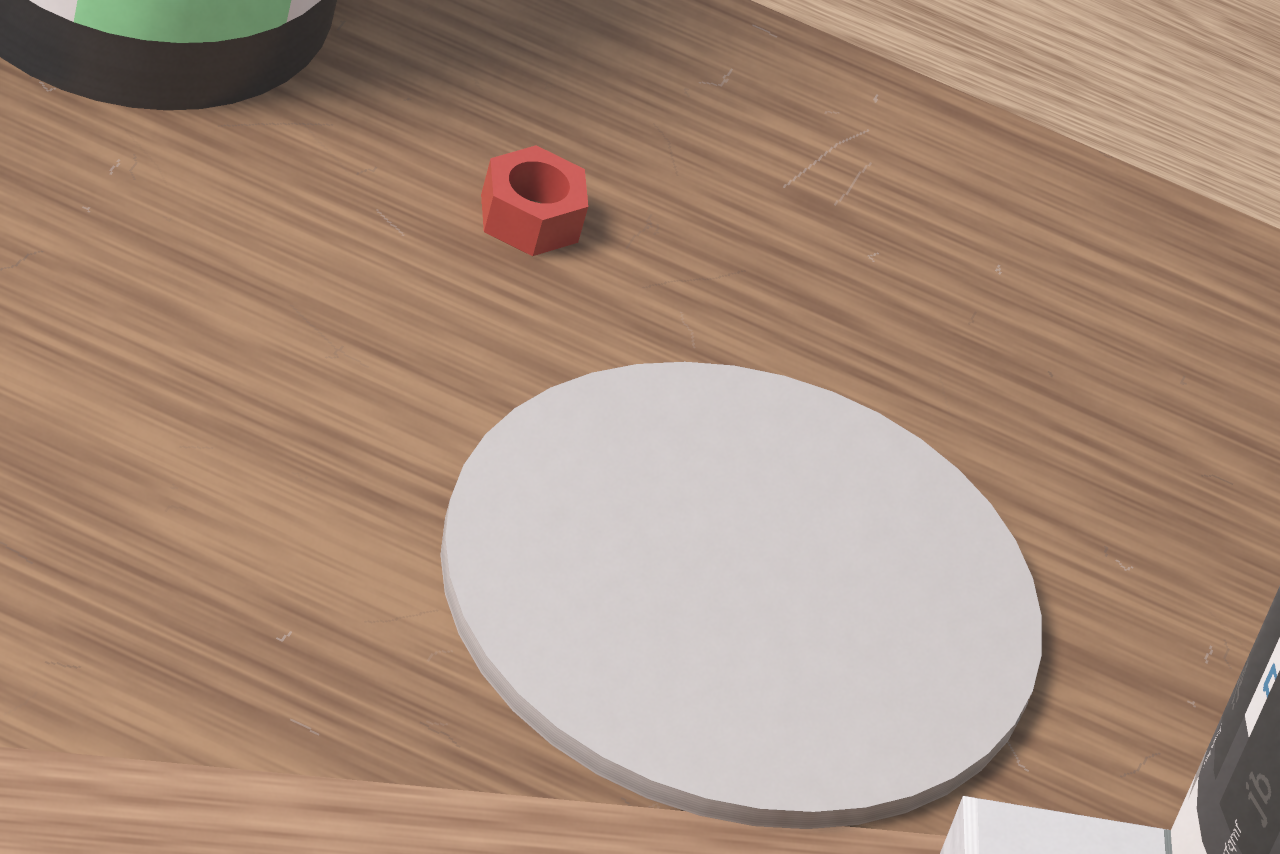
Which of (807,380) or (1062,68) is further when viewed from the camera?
(1062,68)

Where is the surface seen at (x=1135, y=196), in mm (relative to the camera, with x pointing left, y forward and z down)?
(-87, 857, -40)

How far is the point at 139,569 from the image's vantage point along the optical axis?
742 mm

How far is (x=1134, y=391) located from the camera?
0.821 metres

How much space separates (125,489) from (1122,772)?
0.160 m

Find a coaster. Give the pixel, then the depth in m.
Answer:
(741, 595), 0.760 m

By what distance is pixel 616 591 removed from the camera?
755mm

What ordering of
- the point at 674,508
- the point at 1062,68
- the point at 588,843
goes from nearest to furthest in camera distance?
the point at 588,843, the point at 674,508, the point at 1062,68

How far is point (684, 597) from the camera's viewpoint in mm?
757

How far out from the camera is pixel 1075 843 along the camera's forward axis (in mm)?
632

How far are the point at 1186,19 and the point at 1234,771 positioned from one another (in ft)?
4.481

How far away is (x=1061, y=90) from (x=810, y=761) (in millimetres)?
1277

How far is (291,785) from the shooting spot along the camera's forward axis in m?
0.718

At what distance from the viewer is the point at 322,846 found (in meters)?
0.711

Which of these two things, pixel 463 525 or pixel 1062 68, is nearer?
pixel 463 525

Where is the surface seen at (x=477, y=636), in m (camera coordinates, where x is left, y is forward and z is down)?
(0.025, 0.742, 0.032)

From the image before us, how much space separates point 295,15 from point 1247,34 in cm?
127.1

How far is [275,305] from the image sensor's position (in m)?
0.790
